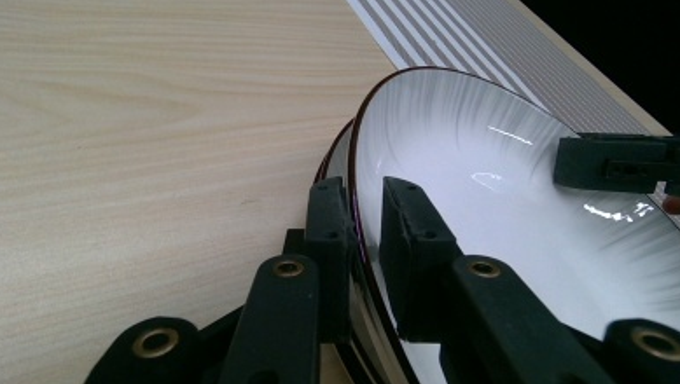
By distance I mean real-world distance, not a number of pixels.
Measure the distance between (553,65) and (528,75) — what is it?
0.245 feet

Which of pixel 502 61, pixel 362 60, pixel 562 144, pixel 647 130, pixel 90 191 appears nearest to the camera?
pixel 90 191

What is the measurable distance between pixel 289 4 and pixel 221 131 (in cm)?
15.8

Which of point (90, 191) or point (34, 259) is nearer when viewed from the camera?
point (34, 259)

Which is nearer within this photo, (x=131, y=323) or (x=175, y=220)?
(x=131, y=323)

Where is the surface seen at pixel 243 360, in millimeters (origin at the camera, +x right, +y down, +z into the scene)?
(-13, 22, 50)

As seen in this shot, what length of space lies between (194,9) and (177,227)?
16.5cm

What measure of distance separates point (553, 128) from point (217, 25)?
20.6 cm

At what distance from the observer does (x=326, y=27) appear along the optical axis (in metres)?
0.289

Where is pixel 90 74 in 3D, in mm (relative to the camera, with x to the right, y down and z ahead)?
(-119, -56, 177)

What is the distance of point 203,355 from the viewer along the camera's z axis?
60mm

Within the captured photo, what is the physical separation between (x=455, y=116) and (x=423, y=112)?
18 mm

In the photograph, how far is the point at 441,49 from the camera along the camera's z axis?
0.341m

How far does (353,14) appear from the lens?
1.054 ft

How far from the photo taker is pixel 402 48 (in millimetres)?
316

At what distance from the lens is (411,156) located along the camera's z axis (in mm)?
176

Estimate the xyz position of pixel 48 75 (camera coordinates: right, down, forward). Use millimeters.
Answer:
(-132, -53, 168)

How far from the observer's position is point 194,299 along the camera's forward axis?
0.133m

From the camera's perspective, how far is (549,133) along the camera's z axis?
195mm

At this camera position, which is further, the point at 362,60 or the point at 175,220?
the point at 362,60

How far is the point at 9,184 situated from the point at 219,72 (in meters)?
0.114

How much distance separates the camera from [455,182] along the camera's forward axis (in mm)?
186

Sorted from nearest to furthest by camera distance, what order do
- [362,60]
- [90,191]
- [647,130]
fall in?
[90,191] < [362,60] < [647,130]
